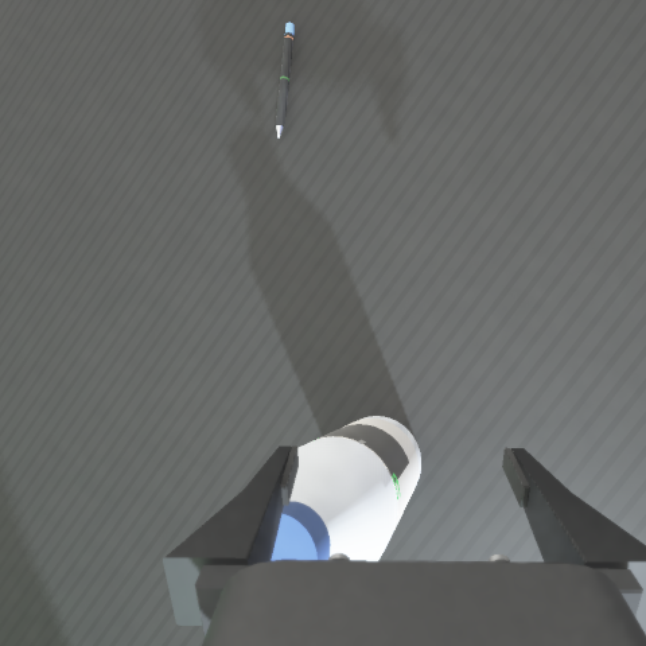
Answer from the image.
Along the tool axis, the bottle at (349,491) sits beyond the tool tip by 1.3 cm.
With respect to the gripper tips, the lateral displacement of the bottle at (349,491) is 1.9 cm left.
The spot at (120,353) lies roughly 30.2 cm from the fingertips.
